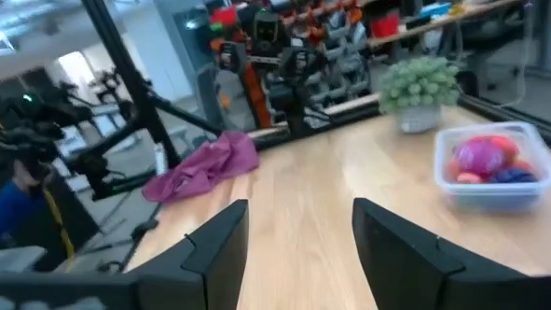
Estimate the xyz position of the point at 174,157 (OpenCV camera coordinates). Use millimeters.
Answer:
(-277, 7, 824)

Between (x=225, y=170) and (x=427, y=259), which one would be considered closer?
(x=427, y=259)

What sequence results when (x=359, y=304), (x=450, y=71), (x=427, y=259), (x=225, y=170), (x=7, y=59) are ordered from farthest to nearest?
1. (x=7, y=59)
2. (x=225, y=170)
3. (x=450, y=71)
4. (x=359, y=304)
5. (x=427, y=259)

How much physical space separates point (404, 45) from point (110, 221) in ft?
10.065

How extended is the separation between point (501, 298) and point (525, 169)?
0.429 metres

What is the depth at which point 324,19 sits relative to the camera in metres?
2.097

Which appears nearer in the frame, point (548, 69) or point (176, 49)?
point (548, 69)

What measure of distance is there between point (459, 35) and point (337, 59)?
1.230m

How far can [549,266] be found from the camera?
0.302m

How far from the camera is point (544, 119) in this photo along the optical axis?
1954 mm

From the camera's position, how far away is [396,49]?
2309 mm

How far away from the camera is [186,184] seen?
0.690 m

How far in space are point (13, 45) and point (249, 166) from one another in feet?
16.216

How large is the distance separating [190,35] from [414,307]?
4544 millimetres

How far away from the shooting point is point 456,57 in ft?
8.733

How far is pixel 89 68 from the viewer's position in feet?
12.822

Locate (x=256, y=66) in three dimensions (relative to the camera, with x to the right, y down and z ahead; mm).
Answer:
(-39, -183, 629)

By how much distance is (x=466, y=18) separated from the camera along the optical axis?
2111mm

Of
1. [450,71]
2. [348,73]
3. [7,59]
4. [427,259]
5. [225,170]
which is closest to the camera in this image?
[427,259]

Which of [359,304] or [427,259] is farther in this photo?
[359,304]

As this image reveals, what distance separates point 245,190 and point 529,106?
2.498m

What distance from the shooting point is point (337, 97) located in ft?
7.503

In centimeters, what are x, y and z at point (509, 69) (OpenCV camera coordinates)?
(208.4, -76.0, 270.2)
